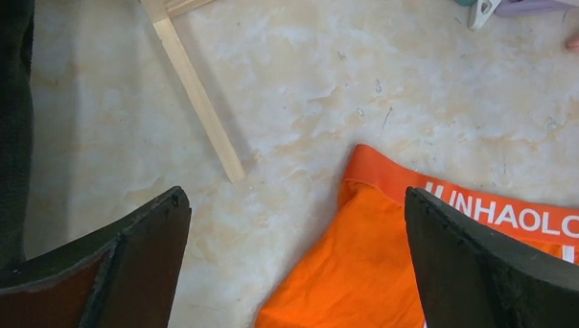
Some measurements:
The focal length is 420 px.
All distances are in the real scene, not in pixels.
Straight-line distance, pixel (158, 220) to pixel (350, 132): 22.3 cm.
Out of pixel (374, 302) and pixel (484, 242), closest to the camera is pixel (484, 242).
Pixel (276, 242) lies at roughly 31.0 cm from the camera.
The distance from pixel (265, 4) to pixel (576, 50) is 26.7 cm.
